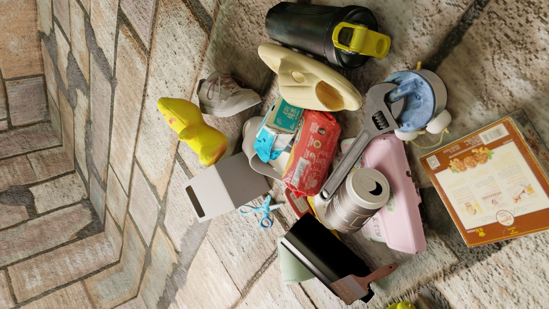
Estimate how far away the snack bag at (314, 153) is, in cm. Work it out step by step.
Opposite edges: (327, 111), (297, 197)
True size across the view ≈ 16.9 cm
Size in pixels = √((327 − 297)² + (197 − 111)²) = 91 px
Focal length ≈ 390 px
Distance = focal length × true size / size in pixels = 390 × 16.9 / 91 = 72.4 cm
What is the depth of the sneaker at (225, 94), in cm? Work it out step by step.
Opposite edges: (197, 96), (259, 96)
True size across the view ≈ 14.5 cm
Size in pixels = 259 − 197 = 62 px
Distance = focal length × true size / size in pixels = 390 × 14.5 / 62 = 91.2 cm
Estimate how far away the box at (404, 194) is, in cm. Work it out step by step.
Opposite edges: (383, 134), (397, 250)
True size across the view ≈ 20.4 cm
Size in pixels = √((397 − 383)² + (250 − 134)²) = 117 px
Distance = focal length × true size / size in pixels = 390 × 20.4 / 117 = 68.0 cm
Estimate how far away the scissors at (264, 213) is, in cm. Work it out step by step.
Opposite edges: (239, 207), (272, 226)
True size across the view ≈ 9.3 cm
Size in pixels = √((272 − 239)² + (226 − 207)²) = 38 px
Distance = focal length × true size / size in pixels = 390 × 9.3 / 38 = 95.4 cm
